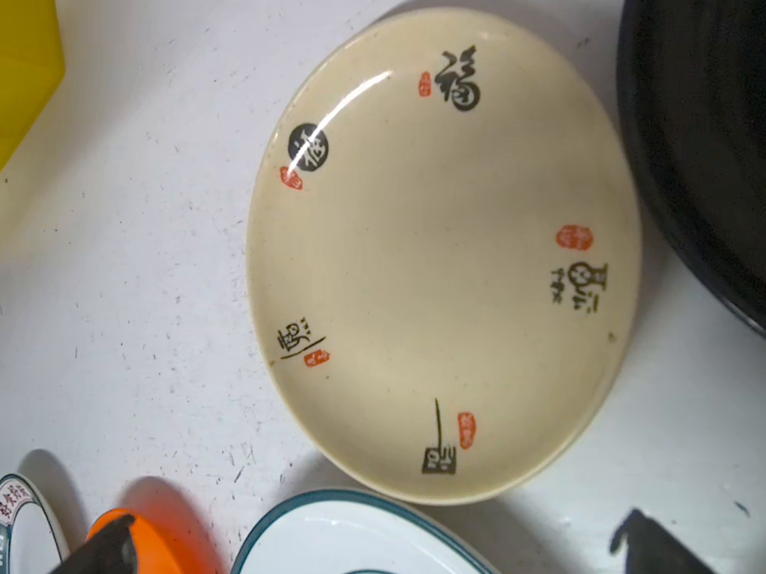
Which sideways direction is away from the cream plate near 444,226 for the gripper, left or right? left
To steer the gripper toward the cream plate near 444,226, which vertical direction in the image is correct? up
